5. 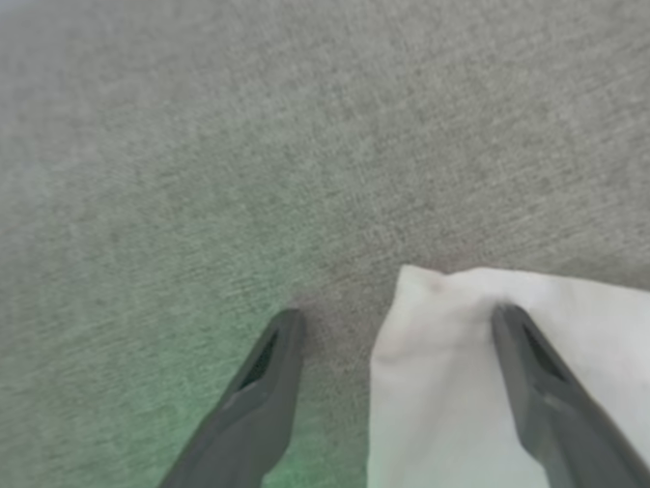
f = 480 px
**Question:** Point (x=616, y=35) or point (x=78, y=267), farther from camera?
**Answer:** Farther: point (x=78, y=267)

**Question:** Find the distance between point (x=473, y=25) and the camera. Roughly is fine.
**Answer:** Estimated at 121 mm.

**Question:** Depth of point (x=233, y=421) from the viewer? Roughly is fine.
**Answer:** Around 77 mm.

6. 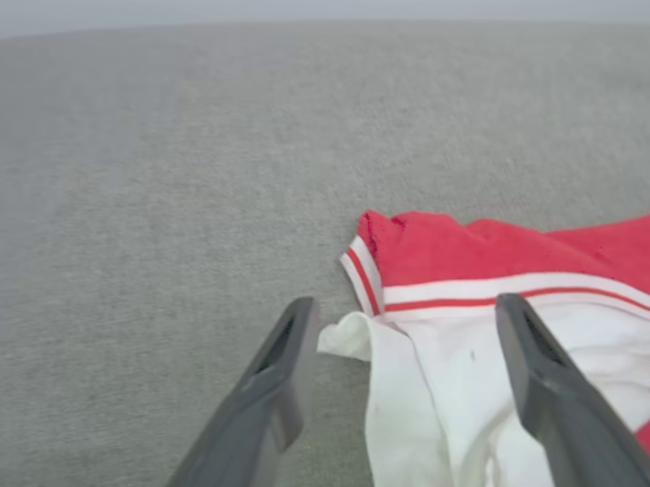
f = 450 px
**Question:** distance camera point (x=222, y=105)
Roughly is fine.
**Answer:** I'd say 312 mm.

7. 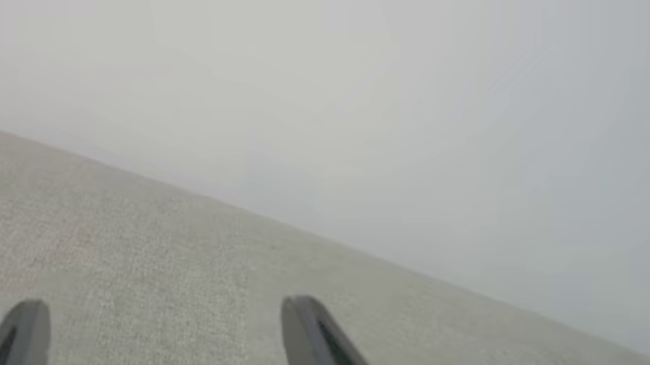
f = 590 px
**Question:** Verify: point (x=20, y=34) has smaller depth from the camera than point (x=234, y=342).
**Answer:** Nope.

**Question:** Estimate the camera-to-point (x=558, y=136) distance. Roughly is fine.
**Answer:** Roughly 703 mm from the viewpoint.

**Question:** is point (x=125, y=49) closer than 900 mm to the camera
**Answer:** Yep.

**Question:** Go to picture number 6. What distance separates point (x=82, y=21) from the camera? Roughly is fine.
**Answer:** The camera is 513 mm from point (x=82, y=21).

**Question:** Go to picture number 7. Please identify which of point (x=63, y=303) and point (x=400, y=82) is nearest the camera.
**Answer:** Looks like point (x=63, y=303).

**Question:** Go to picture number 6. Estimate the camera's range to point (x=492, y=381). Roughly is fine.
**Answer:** Depth: 166 mm.

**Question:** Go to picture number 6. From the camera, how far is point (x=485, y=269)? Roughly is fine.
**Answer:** About 205 mm.

